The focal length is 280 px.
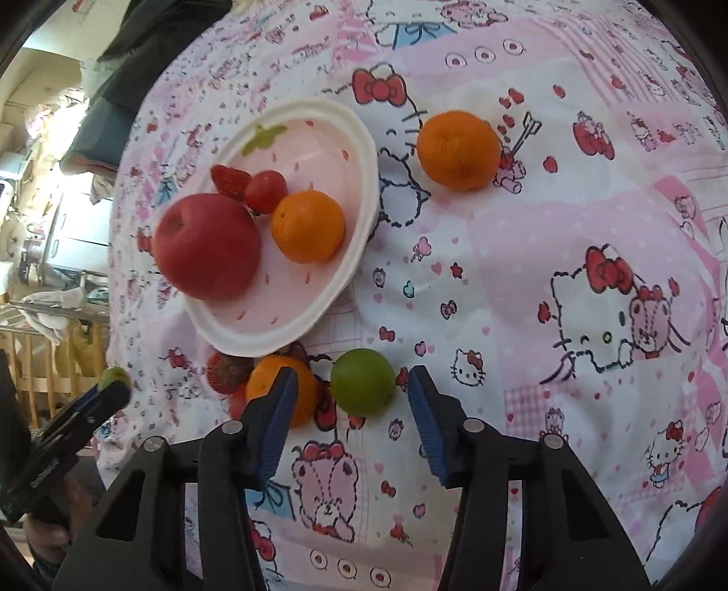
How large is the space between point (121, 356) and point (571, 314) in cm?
46.6

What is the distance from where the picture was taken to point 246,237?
18.5 cm

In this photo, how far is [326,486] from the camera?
135 mm

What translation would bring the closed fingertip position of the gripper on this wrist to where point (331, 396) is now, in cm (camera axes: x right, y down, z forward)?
(-1.3, 1.7, 2.3)

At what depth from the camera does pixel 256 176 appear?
7.22 inches

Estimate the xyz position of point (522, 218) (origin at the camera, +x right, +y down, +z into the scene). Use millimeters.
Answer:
(80, -39, 111)

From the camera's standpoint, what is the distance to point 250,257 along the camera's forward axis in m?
0.191

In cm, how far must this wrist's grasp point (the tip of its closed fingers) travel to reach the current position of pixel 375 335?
2.8

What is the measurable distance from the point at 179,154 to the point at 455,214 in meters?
0.365

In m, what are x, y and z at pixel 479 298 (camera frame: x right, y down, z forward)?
(0.058, -0.002, 0.119)

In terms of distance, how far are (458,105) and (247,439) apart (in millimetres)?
192

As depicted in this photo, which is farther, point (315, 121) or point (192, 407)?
point (192, 407)

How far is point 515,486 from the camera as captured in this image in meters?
0.088

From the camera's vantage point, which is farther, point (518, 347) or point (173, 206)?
point (173, 206)

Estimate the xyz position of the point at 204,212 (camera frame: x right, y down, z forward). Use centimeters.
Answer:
(-9.9, -6.0, 16.2)

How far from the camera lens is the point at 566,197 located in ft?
0.332

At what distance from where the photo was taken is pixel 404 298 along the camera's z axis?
0.141m

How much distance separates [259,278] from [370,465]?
0.496ft

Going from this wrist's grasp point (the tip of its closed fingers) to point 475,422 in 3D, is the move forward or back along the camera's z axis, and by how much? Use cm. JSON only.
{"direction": "back", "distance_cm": 5.4}

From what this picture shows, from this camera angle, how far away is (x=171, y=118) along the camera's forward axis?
312mm

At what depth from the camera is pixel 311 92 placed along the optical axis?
0.182 meters

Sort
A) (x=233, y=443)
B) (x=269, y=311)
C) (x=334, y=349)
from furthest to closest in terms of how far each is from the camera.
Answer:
(x=269, y=311), (x=334, y=349), (x=233, y=443)

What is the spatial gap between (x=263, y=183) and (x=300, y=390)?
0.464 feet

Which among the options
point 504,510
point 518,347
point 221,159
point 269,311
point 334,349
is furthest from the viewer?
point 221,159

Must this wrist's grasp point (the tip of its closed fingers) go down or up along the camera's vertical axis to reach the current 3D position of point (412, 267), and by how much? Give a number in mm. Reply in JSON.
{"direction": "up", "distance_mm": 54}

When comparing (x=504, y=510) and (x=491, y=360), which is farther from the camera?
(x=491, y=360)

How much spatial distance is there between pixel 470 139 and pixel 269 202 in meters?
0.139
